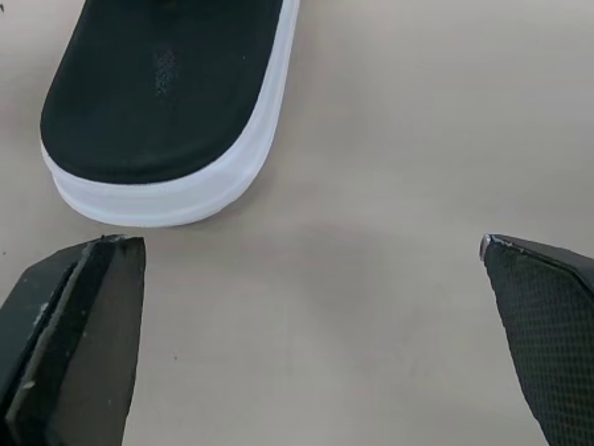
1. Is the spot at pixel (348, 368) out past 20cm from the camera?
No
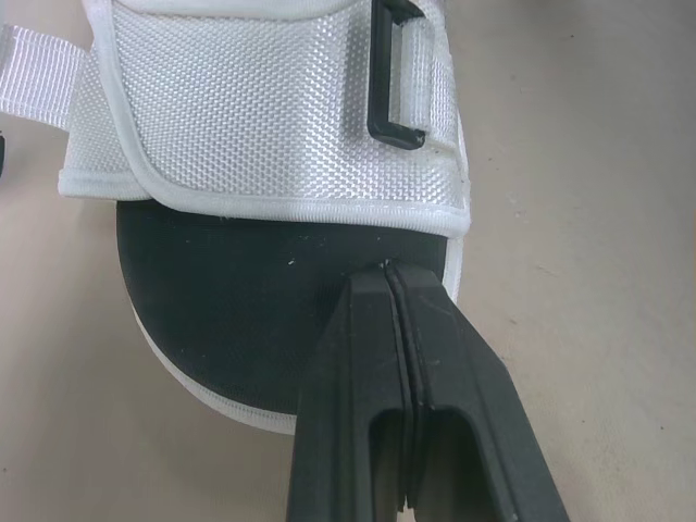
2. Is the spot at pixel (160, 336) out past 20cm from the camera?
No
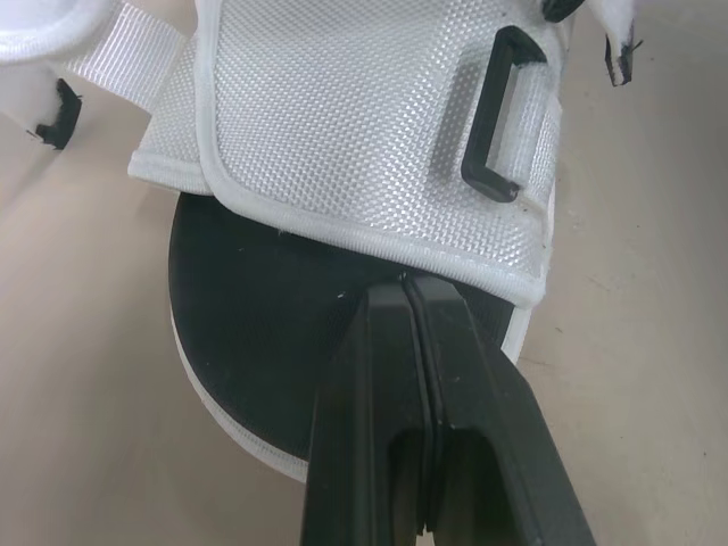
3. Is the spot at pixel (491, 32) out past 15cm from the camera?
No
